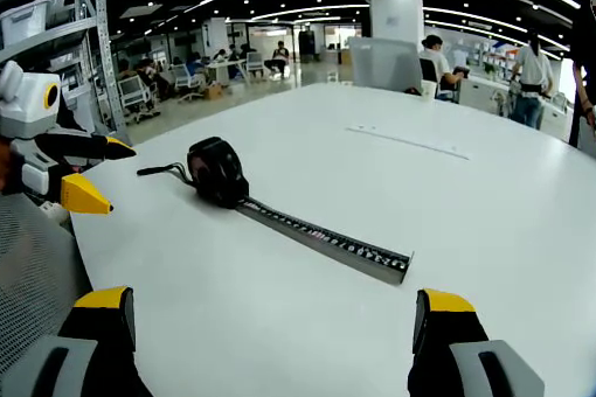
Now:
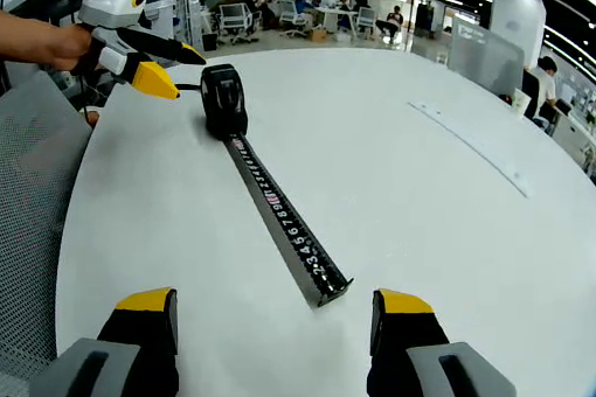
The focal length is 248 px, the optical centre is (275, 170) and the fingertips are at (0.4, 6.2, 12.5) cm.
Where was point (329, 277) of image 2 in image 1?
[396, 261]
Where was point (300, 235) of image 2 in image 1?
[358, 248]
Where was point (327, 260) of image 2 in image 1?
[388, 253]
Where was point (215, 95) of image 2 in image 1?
[218, 168]
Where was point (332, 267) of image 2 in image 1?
[394, 255]
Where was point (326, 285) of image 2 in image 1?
[399, 267]
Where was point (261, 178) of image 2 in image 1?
[295, 224]
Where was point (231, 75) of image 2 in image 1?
[227, 146]
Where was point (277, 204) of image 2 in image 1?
[325, 237]
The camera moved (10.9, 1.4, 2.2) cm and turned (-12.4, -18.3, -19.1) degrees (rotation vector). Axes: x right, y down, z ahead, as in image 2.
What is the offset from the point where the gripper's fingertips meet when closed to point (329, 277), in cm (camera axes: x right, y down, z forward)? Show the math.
Same point in image 1: (396, 261)
Lens distortion: too large to triangulate
Depth ≈ 15.8 cm
Right of the camera ≈ 3.7 cm
Down from the camera ≈ 7.4 cm
Offset = (right, down, depth) − fingertips = (3.7, 7.4, 15.8) − (0.4, 6.2, 12.5) = (3.3, 1.2, 3.3) cm
Would the fingertips close on that exact spot? no
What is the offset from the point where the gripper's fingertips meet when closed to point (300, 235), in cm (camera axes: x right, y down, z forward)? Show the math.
Same point in image 1: (358, 248)
Lens distortion: small
With the camera's turn undone = (358, 248) rotated by (12.4, 18.3, 19.1) degrees = (424, 238)
Parallax in x = 424 − 300 = 124 px
Pixels from centre = 424 − 275 = 149 px
Depth = (focal length × move right − pixels from centre × move ahead) / parallax = (248 × 10.9 − 149 × 2.2) / 124 = (2703.2 − 327.8) / 124 = 2375.4 / 124 = 19.2 cm
Right of the camera = (x − centre x) × depth / focal length = (300 − 275) × 19.2 / 248 = 1.9 cm
Down from the camera = (y − centre y) × depth / focal length = (235 − 170) × 19.2 / 248 = 5.0 cm
Offset = (right, down, depth) − fingertips = (1.9, 5.0, 19.2) − (0.4, 6.2, 12.5) = (1.5, -1.2, 6.7) cm
Would the fingertips close on that exact spot? no
